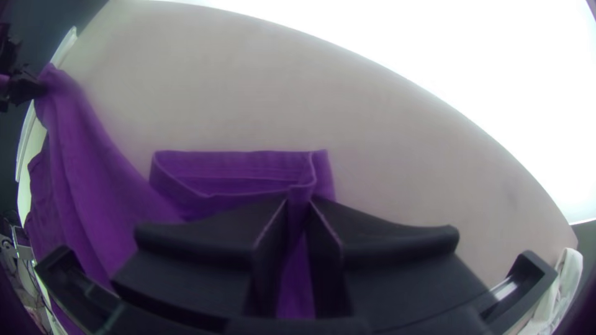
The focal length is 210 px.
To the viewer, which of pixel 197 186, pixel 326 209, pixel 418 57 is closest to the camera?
pixel 326 209

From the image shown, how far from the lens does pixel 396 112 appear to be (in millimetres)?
141

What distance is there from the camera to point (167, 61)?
0.577 ft

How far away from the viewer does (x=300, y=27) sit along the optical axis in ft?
0.567

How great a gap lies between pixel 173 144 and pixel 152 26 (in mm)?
191

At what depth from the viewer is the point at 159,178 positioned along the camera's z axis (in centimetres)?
12.5

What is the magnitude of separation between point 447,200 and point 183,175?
0.599 feet

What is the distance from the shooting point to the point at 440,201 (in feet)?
0.392

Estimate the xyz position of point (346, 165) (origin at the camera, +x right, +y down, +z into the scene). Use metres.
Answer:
(0.030, 0.015, 0.133)

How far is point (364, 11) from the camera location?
0.581ft

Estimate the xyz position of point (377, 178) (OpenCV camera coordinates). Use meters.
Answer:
(0.050, 0.023, 0.129)

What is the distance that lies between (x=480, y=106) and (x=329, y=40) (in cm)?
15.0

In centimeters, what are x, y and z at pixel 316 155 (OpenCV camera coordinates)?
(1.2, 0.8, 13.4)

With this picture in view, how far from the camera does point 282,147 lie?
0.139m

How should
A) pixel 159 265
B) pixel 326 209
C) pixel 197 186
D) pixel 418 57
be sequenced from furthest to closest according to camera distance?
pixel 418 57
pixel 197 186
pixel 326 209
pixel 159 265

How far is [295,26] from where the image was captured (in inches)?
6.85

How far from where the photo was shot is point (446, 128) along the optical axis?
134 mm

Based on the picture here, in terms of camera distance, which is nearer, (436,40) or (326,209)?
(326,209)

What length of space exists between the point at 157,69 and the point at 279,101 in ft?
0.462

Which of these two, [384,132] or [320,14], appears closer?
[384,132]

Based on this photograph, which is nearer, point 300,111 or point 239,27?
point 300,111

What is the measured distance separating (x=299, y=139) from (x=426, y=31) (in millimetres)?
171

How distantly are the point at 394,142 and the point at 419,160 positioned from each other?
0.023 m
